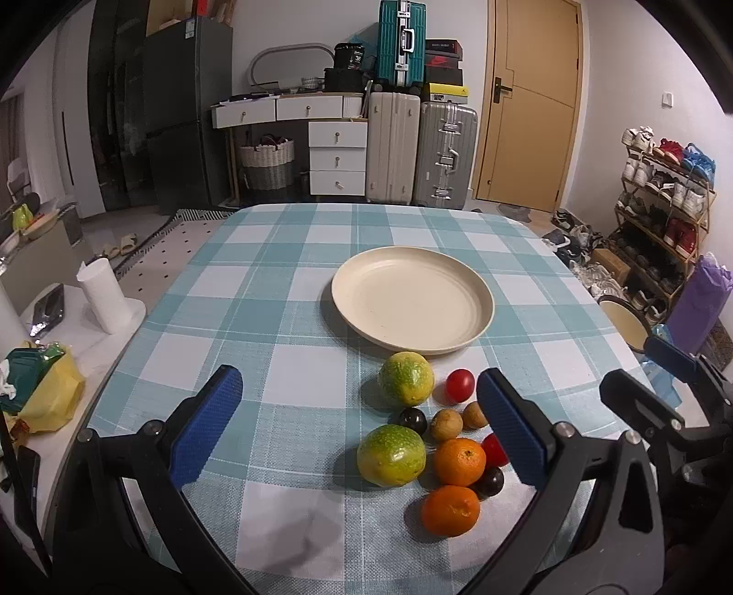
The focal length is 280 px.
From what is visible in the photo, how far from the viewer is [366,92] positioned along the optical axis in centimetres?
135.2

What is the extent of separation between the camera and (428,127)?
1.387 meters

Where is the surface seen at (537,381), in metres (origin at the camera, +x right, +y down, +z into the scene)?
(0.193, 0.102, 0.249)

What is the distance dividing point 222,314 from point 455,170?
157.7cm

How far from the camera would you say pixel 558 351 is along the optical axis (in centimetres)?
28.1

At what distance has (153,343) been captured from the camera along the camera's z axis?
26.9 centimetres

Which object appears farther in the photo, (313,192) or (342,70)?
(313,192)

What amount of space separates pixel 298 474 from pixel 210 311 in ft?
0.760

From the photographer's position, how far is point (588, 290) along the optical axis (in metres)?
1.022

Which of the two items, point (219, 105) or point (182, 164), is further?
point (182, 164)

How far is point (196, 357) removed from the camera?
0.859 feet

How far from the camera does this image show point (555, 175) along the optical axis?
1864mm

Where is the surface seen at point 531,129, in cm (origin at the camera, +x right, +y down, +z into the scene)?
(136.5, -124.8, 167.5)

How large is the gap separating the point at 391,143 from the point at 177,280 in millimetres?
1437

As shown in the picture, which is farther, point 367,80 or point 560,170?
point 560,170

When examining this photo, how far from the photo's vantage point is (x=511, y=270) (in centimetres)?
42.6

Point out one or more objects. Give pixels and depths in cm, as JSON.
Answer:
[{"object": "teal-and-white checked tablecloth", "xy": [284, 274], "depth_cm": 39.0}, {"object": "round cream plate", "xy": [412, 304], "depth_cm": 34.3}]

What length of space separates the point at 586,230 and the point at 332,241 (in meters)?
1.970
